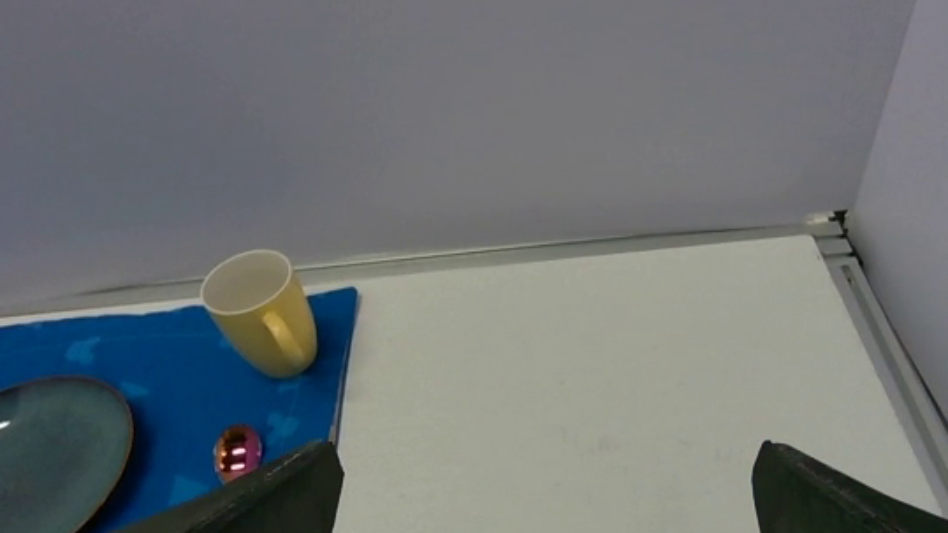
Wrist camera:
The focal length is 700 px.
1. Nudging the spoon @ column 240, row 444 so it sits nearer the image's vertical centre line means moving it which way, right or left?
right
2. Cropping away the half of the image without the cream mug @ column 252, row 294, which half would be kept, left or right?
left
